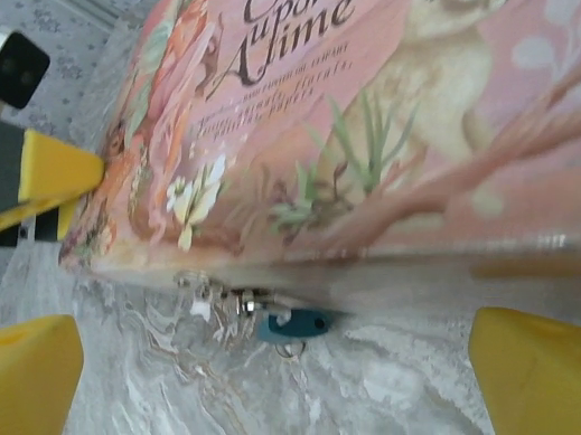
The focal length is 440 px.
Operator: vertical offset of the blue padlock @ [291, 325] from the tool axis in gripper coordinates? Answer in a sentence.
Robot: The gripper's vertical error to the blue padlock @ [291, 325], expressed in its own frame, is 2.4 inches down.
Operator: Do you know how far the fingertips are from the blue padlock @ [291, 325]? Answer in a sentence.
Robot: The gap between the jaw tips and the blue padlock @ [291, 325] is about 3.4 inches.
